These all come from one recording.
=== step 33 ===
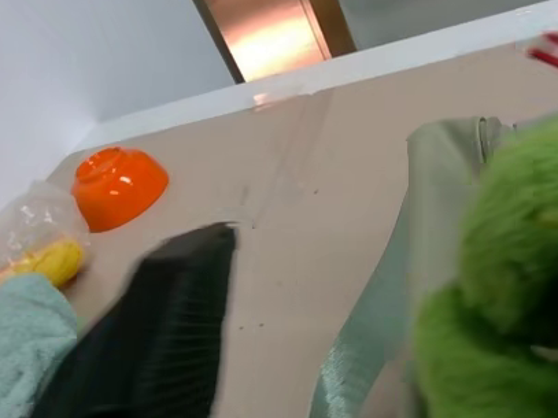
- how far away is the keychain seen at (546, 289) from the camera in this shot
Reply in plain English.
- 8.0 cm.
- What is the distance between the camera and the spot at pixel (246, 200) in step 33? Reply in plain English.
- Roughly 51.6 cm.
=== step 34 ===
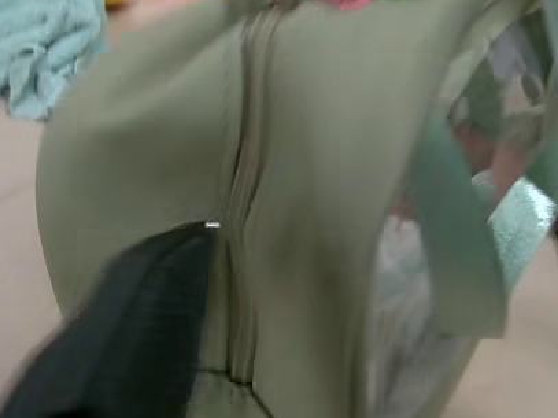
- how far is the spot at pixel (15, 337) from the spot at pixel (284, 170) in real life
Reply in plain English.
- Roughly 19.3 cm.
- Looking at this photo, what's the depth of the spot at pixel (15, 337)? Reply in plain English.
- Estimated at 24.4 cm.
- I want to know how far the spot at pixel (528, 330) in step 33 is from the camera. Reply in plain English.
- Its depth is about 8.4 cm.
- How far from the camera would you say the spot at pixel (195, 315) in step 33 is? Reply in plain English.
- Maybe 7.7 cm.
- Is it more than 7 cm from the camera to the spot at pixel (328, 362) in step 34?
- Yes
